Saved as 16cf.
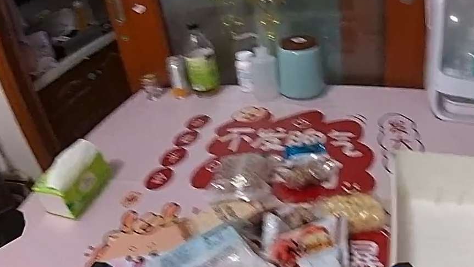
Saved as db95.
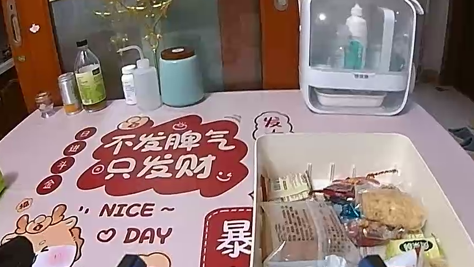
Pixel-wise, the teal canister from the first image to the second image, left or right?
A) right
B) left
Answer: B
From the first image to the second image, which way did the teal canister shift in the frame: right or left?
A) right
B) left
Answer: B
